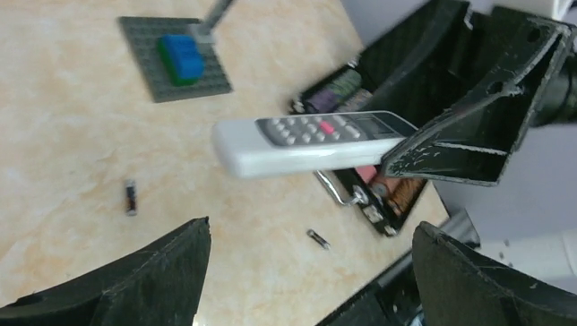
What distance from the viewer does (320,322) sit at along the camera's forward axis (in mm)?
546

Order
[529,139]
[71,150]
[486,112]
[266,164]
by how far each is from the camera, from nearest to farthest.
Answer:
[266,164], [486,112], [71,150], [529,139]

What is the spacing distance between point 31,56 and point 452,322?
513 mm

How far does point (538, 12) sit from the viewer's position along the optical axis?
231 mm

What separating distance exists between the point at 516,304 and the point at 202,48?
563 millimetres

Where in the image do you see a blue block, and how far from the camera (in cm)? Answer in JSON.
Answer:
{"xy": [181, 55], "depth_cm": 51.9}

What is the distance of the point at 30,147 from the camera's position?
0.415 m

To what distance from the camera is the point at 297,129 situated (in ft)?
0.768

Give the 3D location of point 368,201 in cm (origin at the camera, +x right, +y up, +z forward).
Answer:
(13.8, -6.6, 65.6)

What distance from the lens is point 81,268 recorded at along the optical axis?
398 millimetres

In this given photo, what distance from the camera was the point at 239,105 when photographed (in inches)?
24.13

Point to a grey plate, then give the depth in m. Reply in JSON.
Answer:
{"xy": [145, 42], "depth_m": 0.542}

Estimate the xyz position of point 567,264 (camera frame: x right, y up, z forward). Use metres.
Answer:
(0.373, -0.135, 0.488)

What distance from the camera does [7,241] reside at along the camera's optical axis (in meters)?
0.372

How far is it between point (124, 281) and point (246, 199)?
46.4 cm

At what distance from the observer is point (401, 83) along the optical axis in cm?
27.8

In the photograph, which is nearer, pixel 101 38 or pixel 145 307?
pixel 145 307

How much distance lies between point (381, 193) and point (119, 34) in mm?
472

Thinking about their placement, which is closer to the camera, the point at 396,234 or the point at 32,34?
the point at 32,34
